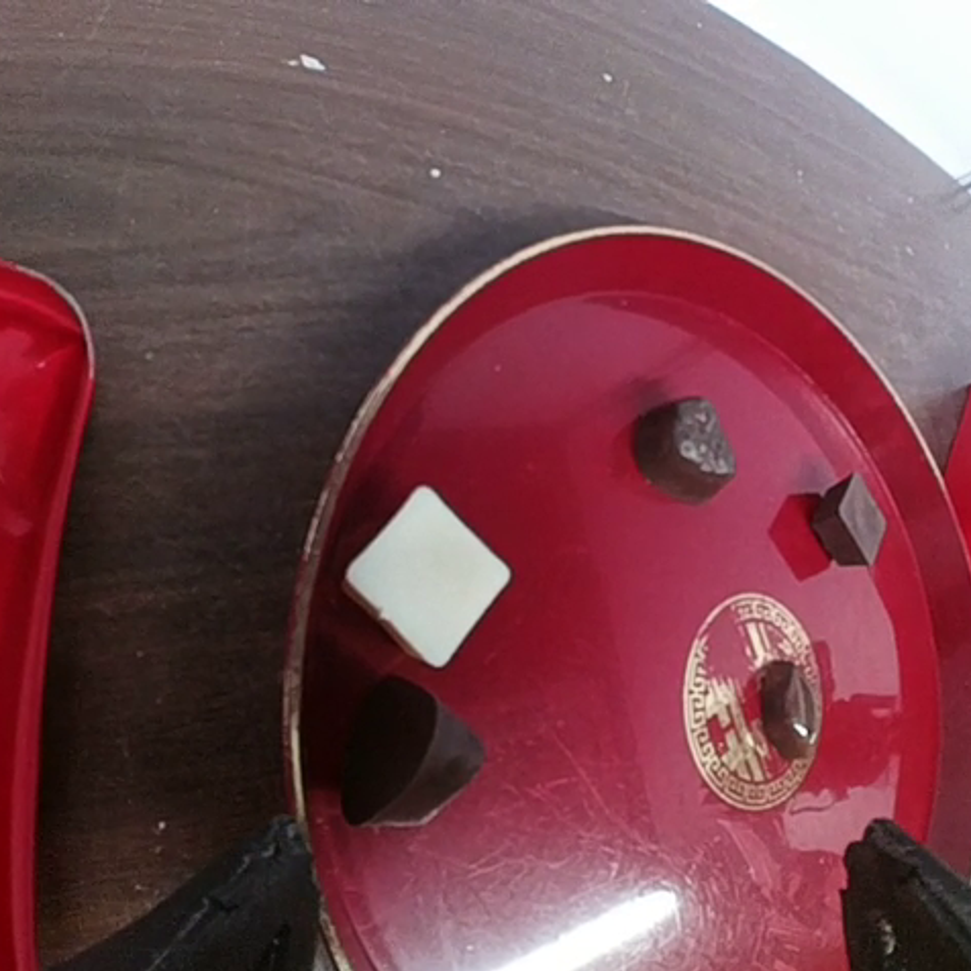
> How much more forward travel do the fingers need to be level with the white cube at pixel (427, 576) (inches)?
2.1 inches
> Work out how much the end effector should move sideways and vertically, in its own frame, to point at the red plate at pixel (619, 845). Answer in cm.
Right by 1.0 centimeters, down by 6.3 centimeters
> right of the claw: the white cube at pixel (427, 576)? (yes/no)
No
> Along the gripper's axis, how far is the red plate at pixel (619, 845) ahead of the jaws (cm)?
5.3 centimeters
